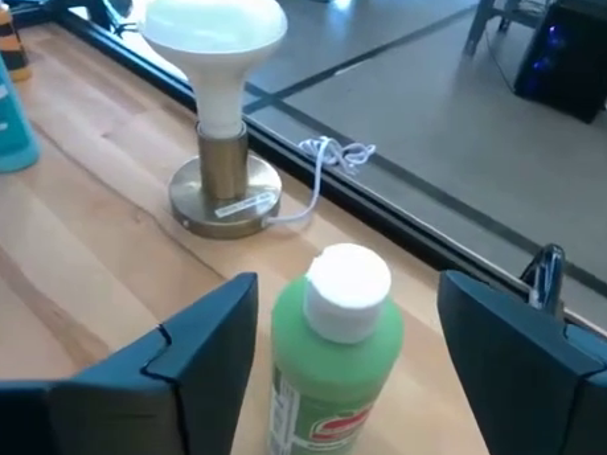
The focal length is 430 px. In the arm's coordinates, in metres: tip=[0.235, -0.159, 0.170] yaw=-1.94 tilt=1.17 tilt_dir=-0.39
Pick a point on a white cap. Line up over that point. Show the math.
White cap: pixel (348, 275)
Spot straight below the gripper: (338, 392)
Gap right in the picture ≈ 0.001 m
Gap up in the picture ≈ 0.023 m
Picture right, in the arm's axes = (cos(yaw), sin(yaw)) = (cos(-1.94), sin(-1.94)) = (-0.361, -0.933)
Picture up, in the arm's axes = (-sin(yaw), cos(yaw)) = (0.933, -0.361)
Move = gap right × picture right + gap up × picture up = 0.001 × (-0.361, -0.933) + 0.023 × (0.933, -0.361) = (0.021, -0.009) m
Target = tip + move = (0.235, -0.159) + (0.021, -0.009) = (0.256, -0.168) m
Distance to move = √(0.021² + (-0.009)²) = 0.023 m
Already lined up (within 0.02 m)? 0.023 ≥ 0.02, so no
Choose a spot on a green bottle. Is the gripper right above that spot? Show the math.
Green bottle: pixel (336, 314)
Spot straight below the gripper: (338, 392)
Gap right in the picture ≈ -0.002 m
Gap up in the picture ≈ 0.012 m
Picture right, in the arm's axes = (cos(yaw), sin(yaw)) = (cos(-1.94), sin(-1.94)) = (-0.361, -0.933)
Picture up, in the arm's axes = (-sin(yaw), cos(yaw)) = (0.933, -0.361)
Move = gap right × picture right + gap up × picture up = -0.002 × (-0.361, -0.933) + 0.012 × (0.933, -0.361) = (0.012, -0.002) m
Target = tip + move = (0.235, -0.159) + (0.012, -0.002) = (0.247, -0.161) m
Distance to move = √(0.012² + (-0.002)²) = 0.012 m
Lined up (within 0.02 m)? 0.012 < 0.02, so yes
